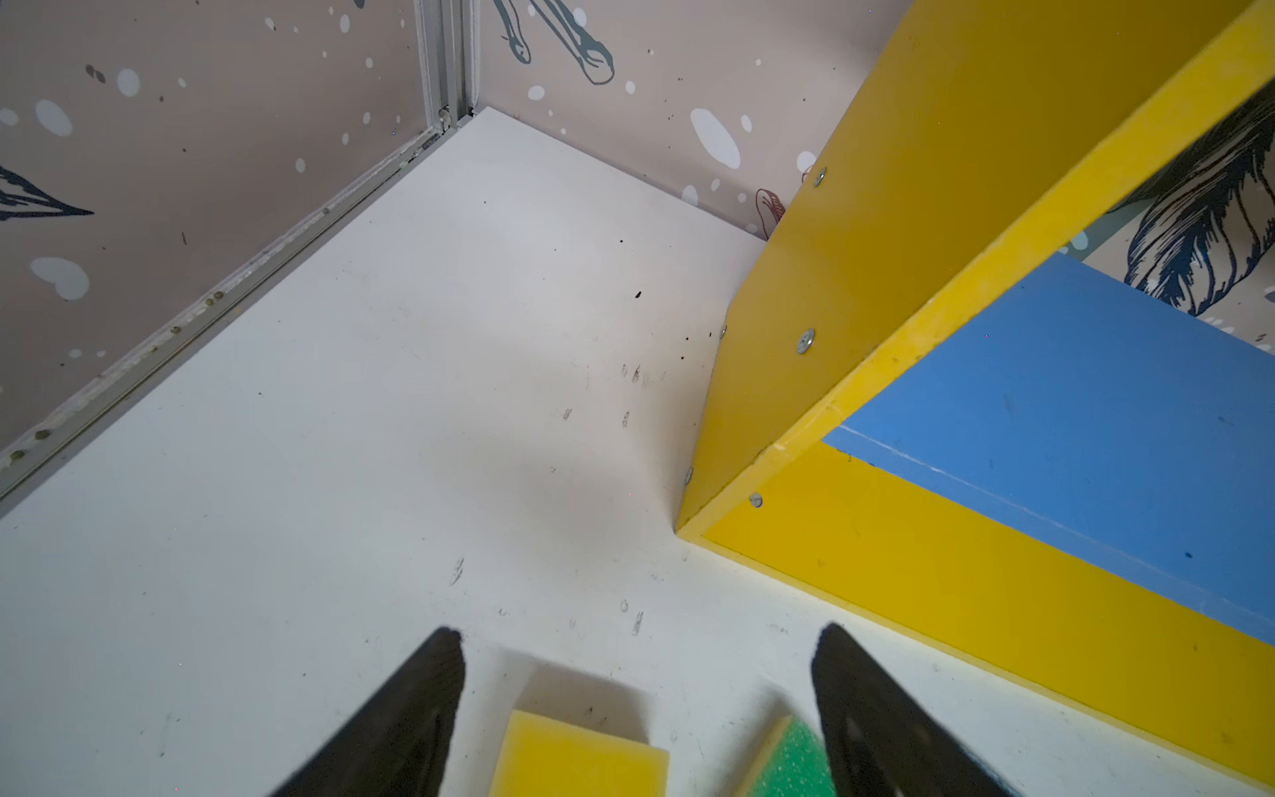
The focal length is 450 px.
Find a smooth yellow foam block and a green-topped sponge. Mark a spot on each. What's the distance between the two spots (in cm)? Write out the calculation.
Smooth yellow foam block: at (560, 759), depth ≈ 18.0 cm
Green-topped sponge: at (790, 765), depth ≈ 20.9 cm
Difference in the image plane ≈ 10.6 cm
Depth difference = 20.9 − 18.0 = 2.9 cm
Total distance = √(difference in the image plane² + depth difference²) = √(10.6² + 2.9²) = 11.0 cm
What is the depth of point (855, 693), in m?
0.08
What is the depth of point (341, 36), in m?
0.34
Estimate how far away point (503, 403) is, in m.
0.29
